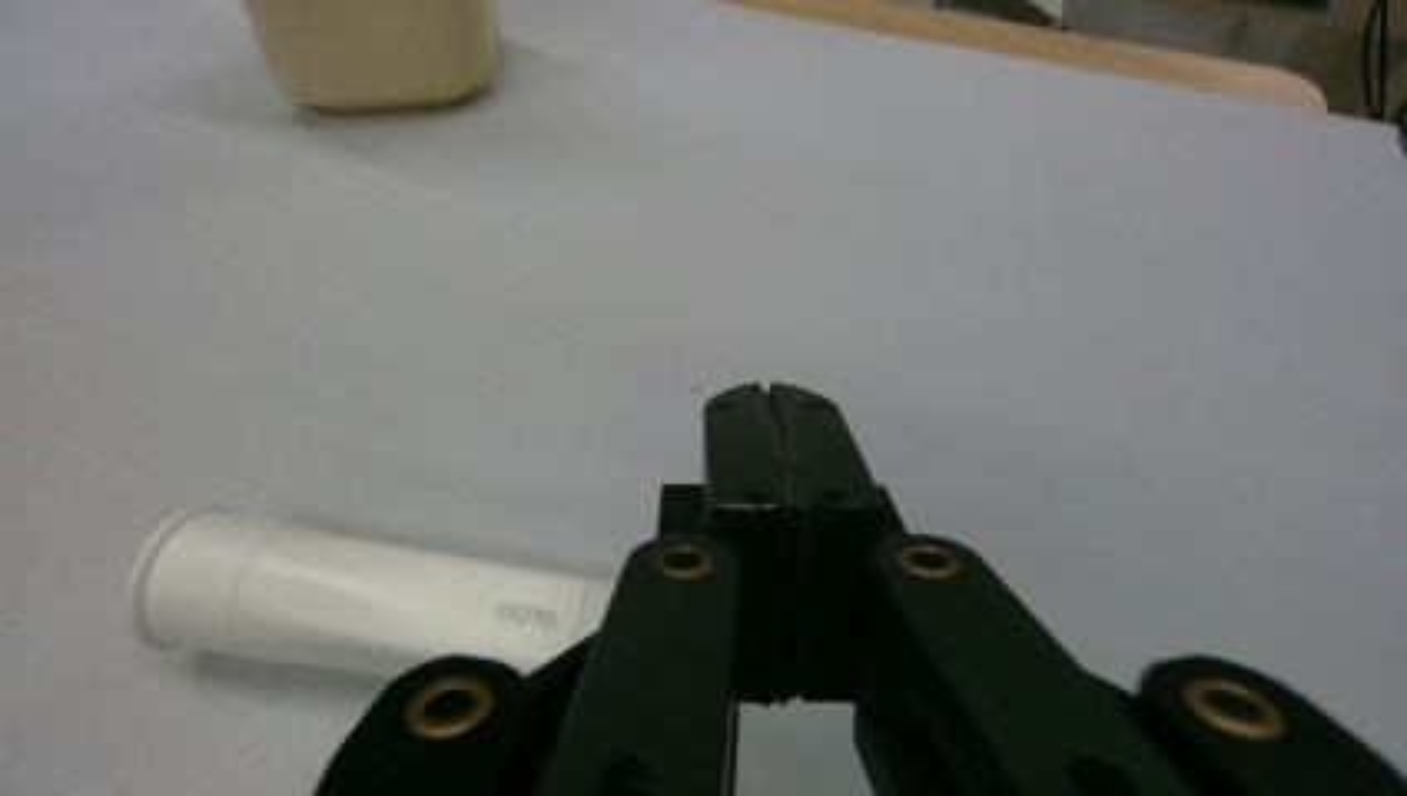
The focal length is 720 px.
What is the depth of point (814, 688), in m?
0.08
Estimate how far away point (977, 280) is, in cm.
21.1
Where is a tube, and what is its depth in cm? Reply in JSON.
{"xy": [333, 598], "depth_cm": 12.3}
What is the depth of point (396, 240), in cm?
22.3
